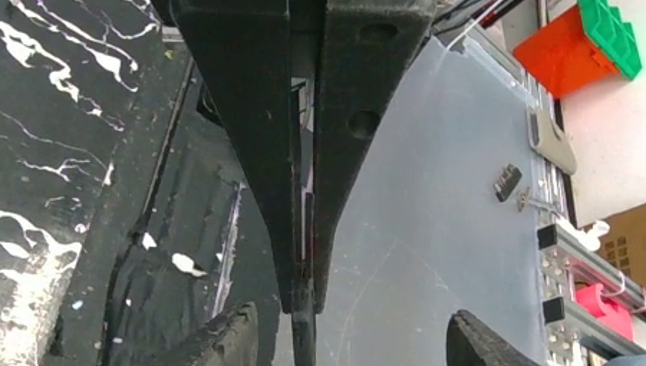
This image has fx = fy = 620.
camera range gap the surface at (237, 296) over the surface at (20, 348) (centimetres): 10.7
the surface at (251, 333) camera range (centimetres): 13.8
the surface at (602, 273) camera distance (centimetres): 85.3
viewer distance to the surface at (595, 320) (centimetres): 78.4
the surface at (626, 177) z distance from camera (centimetres): 249.7
distance from camera to the surface at (237, 102) (centimetres): 14.5
